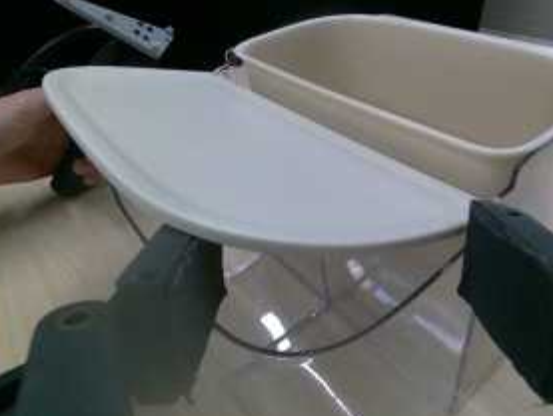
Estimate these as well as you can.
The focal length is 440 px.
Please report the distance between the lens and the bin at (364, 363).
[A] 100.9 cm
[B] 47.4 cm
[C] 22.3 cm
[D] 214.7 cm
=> [C] 22.3 cm
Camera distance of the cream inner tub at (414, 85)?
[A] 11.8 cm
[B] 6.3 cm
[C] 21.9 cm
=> [C] 21.9 cm
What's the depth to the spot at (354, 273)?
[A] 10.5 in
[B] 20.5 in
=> [A] 10.5 in
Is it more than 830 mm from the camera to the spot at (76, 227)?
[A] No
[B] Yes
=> [A] No
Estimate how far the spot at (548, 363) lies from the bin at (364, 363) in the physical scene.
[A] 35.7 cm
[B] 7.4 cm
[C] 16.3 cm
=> [C] 16.3 cm
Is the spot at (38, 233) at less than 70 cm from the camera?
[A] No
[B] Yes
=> [B] Yes
